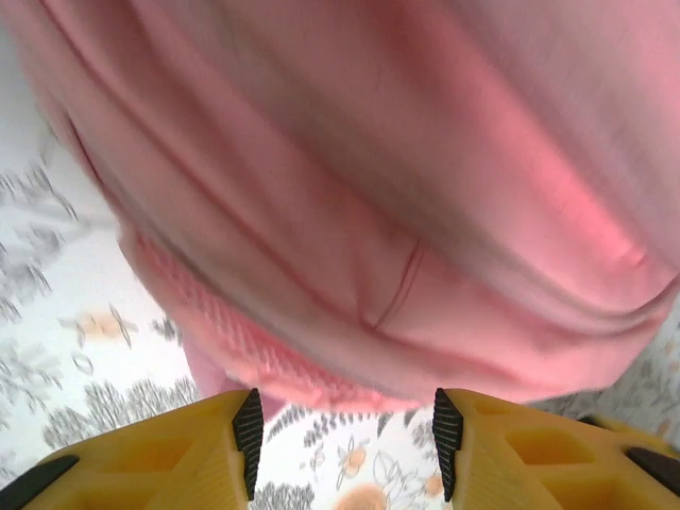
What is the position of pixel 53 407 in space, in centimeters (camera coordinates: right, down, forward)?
(-11.3, 5.9, 15.9)

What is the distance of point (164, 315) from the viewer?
0.559ft

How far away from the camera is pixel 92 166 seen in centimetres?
14.0

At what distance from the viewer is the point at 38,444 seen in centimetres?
16.0

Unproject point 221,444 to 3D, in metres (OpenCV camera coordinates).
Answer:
(-0.020, 0.031, 0.067)

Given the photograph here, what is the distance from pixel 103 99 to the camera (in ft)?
0.406

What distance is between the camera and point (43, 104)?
0.136m

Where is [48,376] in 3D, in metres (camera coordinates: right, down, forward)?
(-0.113, 0.046, 0.156)

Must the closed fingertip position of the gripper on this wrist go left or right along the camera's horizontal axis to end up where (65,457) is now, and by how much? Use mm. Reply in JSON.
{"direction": "left", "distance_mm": 45}

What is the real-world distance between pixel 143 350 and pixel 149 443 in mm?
111

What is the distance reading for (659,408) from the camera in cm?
39.2

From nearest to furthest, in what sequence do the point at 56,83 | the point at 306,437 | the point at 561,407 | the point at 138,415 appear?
the point at 56,83 < the point at 138,415 < the point at 306,437 < the point at 561,407

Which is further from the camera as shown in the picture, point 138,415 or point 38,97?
point 138,415

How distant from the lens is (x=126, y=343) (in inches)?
6.55

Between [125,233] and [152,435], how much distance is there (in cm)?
10.0

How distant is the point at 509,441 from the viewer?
69mm

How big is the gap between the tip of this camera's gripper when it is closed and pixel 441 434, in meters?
0.021

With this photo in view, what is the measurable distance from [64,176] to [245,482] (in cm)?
12.5

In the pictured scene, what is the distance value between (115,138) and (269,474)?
6.78 inches

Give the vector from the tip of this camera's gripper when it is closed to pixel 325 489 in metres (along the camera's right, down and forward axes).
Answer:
(-0.012, 0.095, 0.135)

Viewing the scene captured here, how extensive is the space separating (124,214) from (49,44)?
5.4 centimetres

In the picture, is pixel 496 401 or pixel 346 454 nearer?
pixel 496 401

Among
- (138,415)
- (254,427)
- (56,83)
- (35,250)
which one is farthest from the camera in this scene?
(138,415)

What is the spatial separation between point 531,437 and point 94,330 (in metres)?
0.157

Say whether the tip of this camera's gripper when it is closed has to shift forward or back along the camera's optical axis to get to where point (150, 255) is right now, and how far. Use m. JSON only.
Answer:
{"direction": "forward", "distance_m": 0.045}

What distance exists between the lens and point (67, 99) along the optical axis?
0.410ft

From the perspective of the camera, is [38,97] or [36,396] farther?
[36,396]
